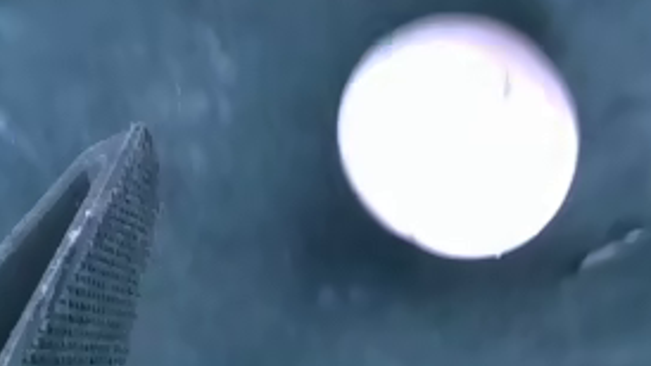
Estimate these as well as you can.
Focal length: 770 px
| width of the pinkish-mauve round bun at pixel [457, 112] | 68 millimetres |
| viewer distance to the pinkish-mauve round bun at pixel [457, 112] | 199 millimetres |
